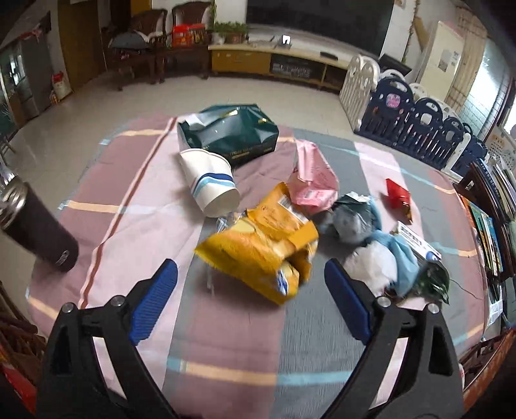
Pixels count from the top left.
<question>If one sentence says the red wrapper is not left of centre and another says the red wrapper is not right of centre, which sentence is correct, the second or the first?</question>
<answer>the first</answer>
<question>Split the photo with one vertical cut so the tipped paper cup and the red wrapper land in different parts: is the tipped paper cup in the right or left part?</question>
<answer>left</answer>
